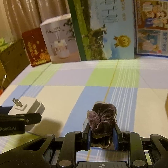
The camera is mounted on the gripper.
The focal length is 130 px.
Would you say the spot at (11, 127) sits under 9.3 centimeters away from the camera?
No
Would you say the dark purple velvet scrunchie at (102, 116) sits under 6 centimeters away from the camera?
No
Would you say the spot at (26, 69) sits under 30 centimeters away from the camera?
No
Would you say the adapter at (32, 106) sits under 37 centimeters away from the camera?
Yes
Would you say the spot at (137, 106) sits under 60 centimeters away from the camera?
Yes
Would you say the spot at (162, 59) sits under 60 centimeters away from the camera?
Yes
